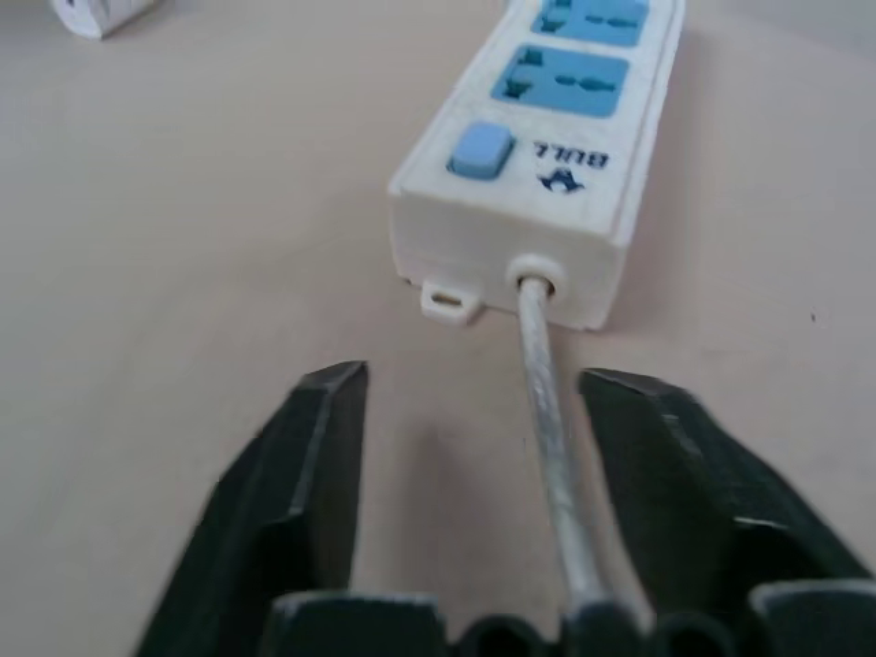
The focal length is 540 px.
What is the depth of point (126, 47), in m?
0.24
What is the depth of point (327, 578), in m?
0.07
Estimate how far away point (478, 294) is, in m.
0.14
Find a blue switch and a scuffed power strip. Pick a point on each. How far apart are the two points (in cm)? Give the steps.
Blue switch: pixel (482, 151), depth ≈ 12.9 cm
Scuffed power strip: pixel (522, 184), depth ≈ 12.7 cm
Gap in the image plane ≈ 1.2 cm
Depth gap = 12.9 − 12.7 = 0.2 cm
Distance = √(gap in the image plane² + depth gap²) = √(1.2² + 0.2²) = 1.2 cm
